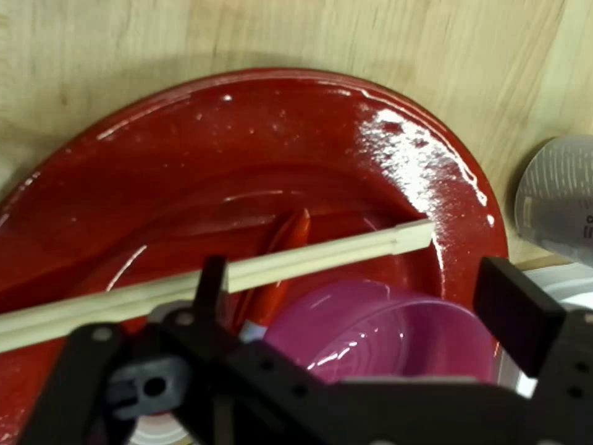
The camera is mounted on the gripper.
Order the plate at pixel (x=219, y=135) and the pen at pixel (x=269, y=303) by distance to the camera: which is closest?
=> the plate
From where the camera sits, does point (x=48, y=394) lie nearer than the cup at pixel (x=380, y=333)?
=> yes
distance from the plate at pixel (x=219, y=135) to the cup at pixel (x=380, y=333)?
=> 13.7 cm
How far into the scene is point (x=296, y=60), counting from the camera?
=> 17.9 cm
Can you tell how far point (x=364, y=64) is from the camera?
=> 19.2 cm
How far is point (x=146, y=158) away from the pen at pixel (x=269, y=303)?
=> 8.2 cm
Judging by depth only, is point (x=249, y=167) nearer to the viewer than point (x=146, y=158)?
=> no
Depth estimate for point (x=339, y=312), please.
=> 19.7 cm
